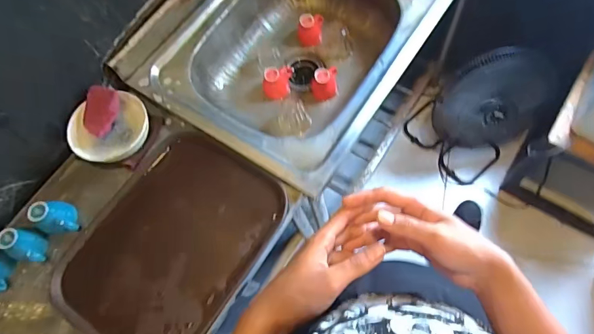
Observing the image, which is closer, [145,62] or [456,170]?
[145,62]

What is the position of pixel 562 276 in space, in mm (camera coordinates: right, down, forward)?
(1000, 414, 1399)

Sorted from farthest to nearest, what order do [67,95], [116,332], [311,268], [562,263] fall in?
[562,263], [67,95], [116,332], [311,268]

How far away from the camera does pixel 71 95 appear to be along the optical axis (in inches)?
32.07

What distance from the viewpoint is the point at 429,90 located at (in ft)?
5.175

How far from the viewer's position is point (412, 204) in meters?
0.412

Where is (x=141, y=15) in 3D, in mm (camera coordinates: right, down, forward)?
(-309, -307, 850)

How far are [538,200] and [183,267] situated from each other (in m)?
1.281

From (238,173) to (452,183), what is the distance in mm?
1039

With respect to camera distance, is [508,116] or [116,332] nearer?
[116,332]

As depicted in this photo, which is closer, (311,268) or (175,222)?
(311,268)

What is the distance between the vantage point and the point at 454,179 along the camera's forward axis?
1.517m

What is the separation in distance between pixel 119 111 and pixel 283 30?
0.476 meters

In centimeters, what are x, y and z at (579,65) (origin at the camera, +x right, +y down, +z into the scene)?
(87.9, -31.4, 115.1)

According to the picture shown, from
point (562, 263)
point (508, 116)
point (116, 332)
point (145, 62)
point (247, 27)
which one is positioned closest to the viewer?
point (116, 332)

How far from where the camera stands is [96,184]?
2.733ft

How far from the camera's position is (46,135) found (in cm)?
81.9

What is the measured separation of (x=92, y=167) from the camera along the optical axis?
852 mm

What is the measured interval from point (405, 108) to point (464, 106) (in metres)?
0.275

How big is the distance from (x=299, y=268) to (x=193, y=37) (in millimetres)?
708

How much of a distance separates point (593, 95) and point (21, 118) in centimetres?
135.1

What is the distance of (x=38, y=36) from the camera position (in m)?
0.720

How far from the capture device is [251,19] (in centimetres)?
101.9
